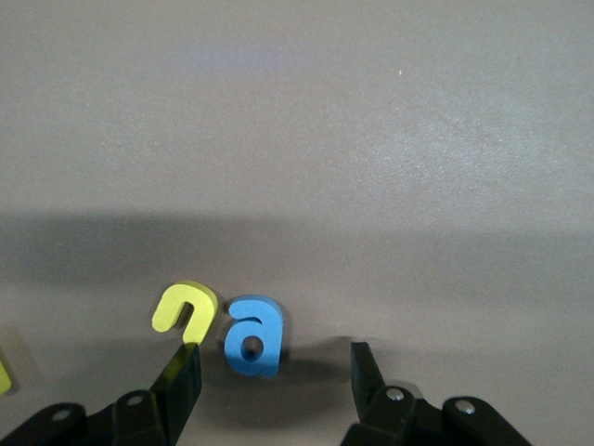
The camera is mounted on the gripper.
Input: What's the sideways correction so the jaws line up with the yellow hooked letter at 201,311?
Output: Left: 3.0 centimeters
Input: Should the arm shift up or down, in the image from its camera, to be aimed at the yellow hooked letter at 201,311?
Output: Up
